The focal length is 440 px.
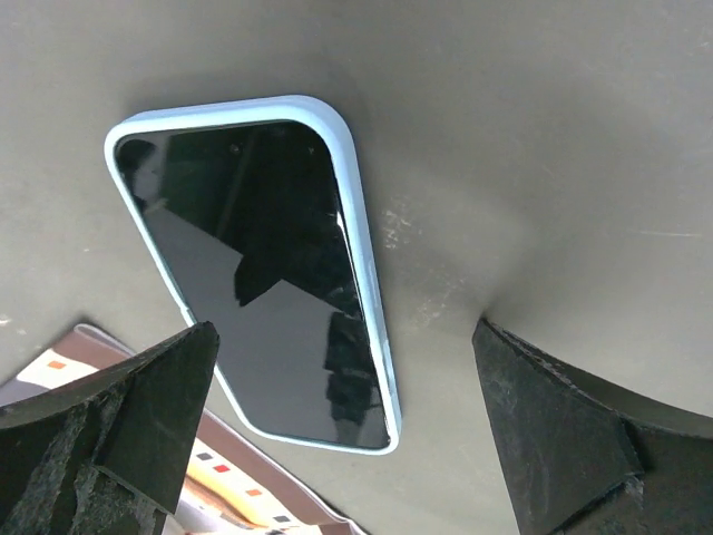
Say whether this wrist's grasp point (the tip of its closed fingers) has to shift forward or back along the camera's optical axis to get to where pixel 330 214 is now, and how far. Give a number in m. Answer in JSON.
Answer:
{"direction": "back", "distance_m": 0.026}

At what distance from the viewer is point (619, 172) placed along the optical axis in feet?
0.359

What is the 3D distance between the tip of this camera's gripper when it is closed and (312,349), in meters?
0.020

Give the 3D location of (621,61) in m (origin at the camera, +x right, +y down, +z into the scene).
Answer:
(0.058, -0.046, 0.095)

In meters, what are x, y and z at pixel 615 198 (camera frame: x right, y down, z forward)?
(0.068, -0.019, 0.114)

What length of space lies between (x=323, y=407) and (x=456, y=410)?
5.6 cm

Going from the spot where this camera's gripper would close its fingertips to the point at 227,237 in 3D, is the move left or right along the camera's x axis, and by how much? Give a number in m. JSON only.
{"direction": "left", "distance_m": 0.037}

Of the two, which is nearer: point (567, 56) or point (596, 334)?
point (567, 56)

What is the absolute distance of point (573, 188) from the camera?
115 millimetres

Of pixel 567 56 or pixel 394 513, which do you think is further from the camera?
pixel 394 513

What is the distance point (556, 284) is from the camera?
13.4 cm

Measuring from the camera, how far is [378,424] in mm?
183

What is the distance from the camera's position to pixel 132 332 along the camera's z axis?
0.205 m

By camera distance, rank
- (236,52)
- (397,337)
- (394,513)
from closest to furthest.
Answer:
(236,52)
(397,337)
(394,513)

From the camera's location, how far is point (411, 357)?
16.9cm

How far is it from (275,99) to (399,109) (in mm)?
33

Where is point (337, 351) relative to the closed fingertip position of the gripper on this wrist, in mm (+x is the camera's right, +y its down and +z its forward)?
(-3, 9, 11)

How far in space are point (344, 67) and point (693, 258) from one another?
4.21 inches

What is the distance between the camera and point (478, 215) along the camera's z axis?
4.95 inches

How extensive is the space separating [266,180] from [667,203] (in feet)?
0.347

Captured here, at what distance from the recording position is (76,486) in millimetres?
74

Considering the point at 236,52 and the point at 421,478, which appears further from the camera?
the point at 421,478

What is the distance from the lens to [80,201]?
16.1cm

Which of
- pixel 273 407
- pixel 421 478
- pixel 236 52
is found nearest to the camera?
pixel 236 52

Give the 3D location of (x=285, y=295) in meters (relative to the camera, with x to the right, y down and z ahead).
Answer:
(-0.024, 0.008, 0.148)

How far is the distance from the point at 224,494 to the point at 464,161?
0.902 feet

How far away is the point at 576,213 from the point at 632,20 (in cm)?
4.6
